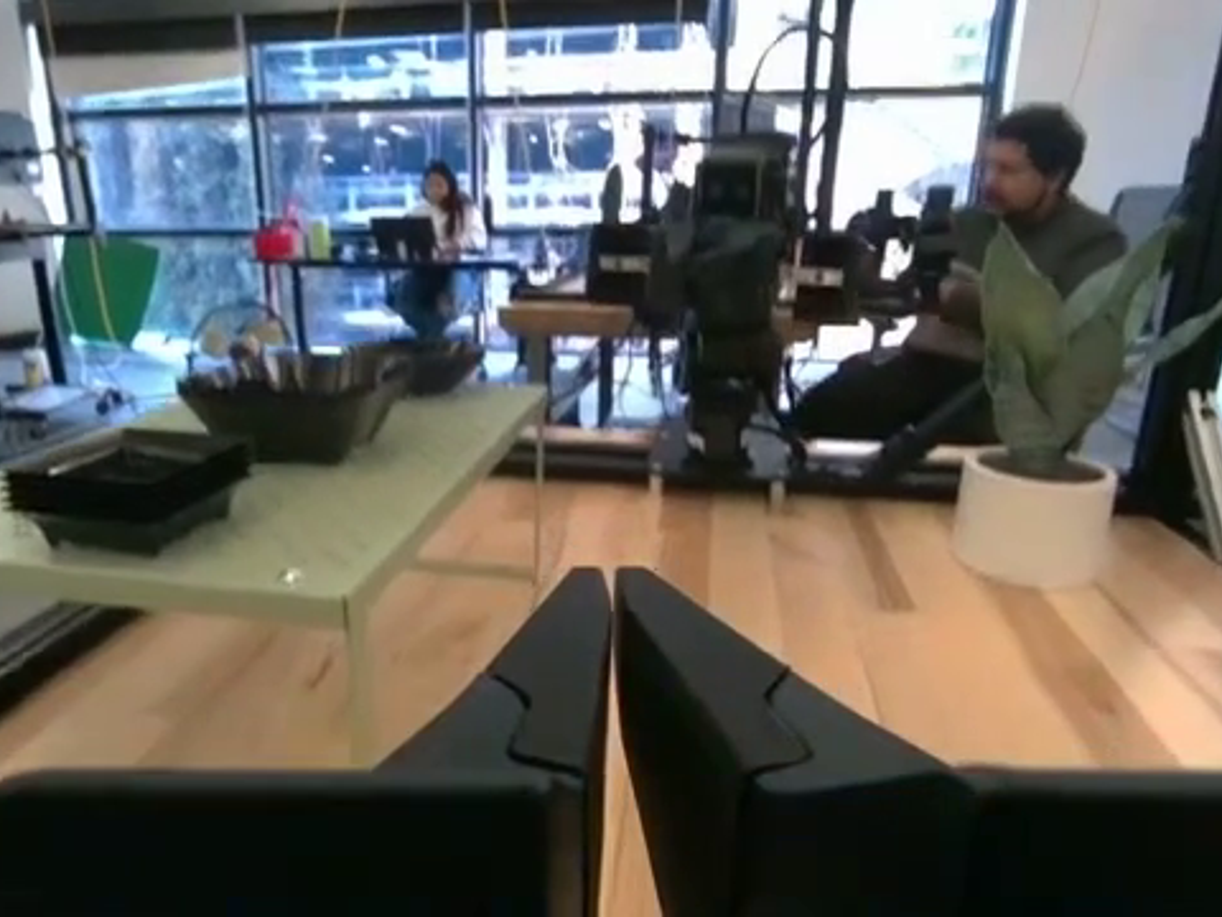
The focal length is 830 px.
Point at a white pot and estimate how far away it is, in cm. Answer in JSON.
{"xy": [1032, 523], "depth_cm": 54.8}
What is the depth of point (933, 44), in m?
3.745
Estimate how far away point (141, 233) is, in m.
4.579
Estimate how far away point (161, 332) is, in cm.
468.0
